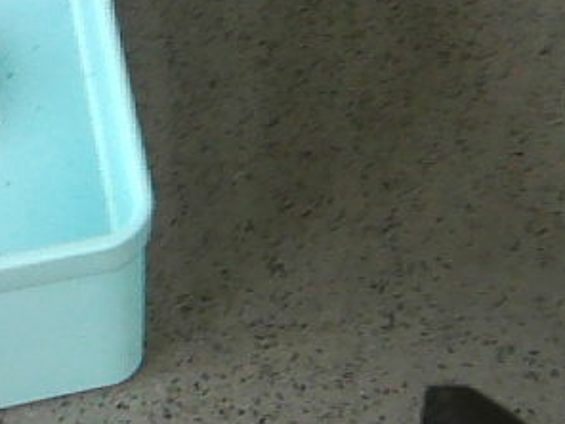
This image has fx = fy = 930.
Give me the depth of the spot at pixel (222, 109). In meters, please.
Around 0.406 m.
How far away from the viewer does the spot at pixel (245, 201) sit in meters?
It's roughly 0.378 m from the lens.
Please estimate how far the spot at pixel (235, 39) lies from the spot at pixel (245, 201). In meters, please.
They're about 0.091 m apart.
